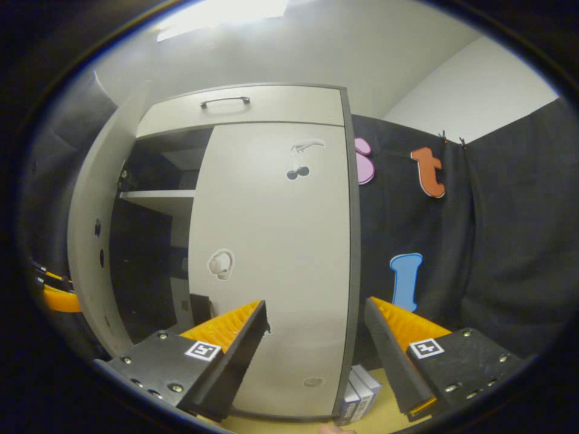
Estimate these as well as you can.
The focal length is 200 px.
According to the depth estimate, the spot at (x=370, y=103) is 1567 millimetres from the camera.
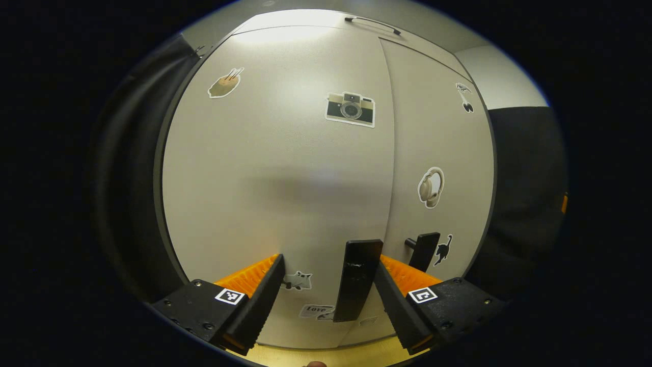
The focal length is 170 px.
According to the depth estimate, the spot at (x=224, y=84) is 135 millimetres from the camera.
